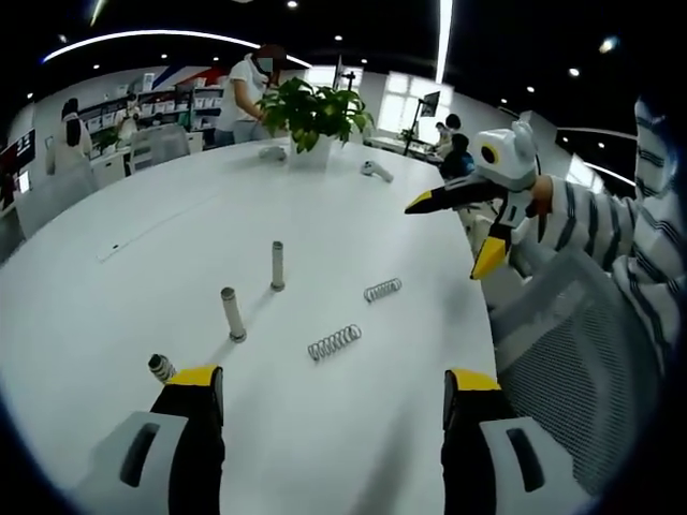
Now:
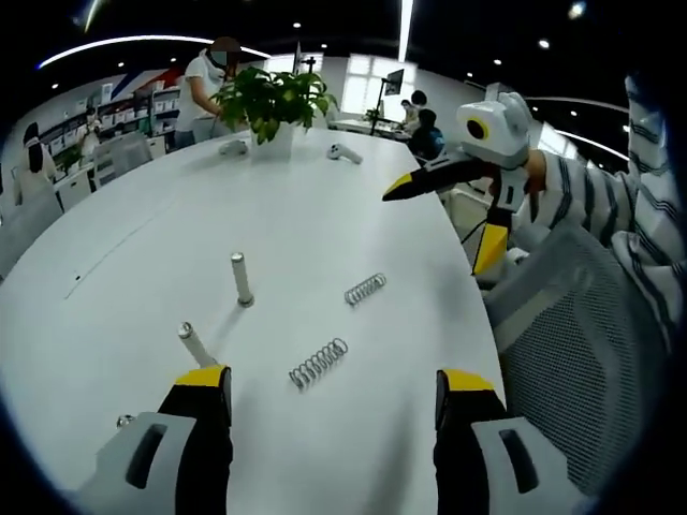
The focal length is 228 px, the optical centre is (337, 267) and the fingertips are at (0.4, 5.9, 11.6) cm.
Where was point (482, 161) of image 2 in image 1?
[493, 183]
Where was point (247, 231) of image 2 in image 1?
[281, 229]
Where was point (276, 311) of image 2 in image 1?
[303, 299]
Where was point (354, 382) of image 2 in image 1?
[364, 364]
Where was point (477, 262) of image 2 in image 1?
[475, 267]
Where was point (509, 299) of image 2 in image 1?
[513, 316]
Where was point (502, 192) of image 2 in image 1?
[506, 211]
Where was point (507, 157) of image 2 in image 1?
[513, 180]
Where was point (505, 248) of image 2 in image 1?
[505, 259]
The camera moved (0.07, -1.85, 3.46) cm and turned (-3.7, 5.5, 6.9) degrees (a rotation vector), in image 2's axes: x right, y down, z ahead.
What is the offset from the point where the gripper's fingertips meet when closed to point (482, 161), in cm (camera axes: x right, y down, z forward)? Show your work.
Same point in image 1: (493, 183)
Lens distortion: too large to triangulate
Depth ≈ 19.9 cm
Right of the camera ≈ 16.5 cm
Down from the camera ≈ -12.1 cm
Offset = (right, down, depth) − fingertips = (16.5, -12.1, 19.9) − (0.4, 5.9, 11.6) = (16.1, -18.0, 8.3) cm
Between the fingers? no
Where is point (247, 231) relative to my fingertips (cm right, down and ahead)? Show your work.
Same point in image 1: (281, 229)
Lens distortion: too large to triangulate
Depth ≈ 31.5 cm
Right of the camera ≈ -13.3 cm
Down from the camera ≈ -5.4 cm
Offset = (right, down, depth) − fingertips = (-13.3, -5.4, 31.5) − (0.4, 5.9, 11.6) = (-13.7, -11.3, 19.9) cm
Between the fingers? no
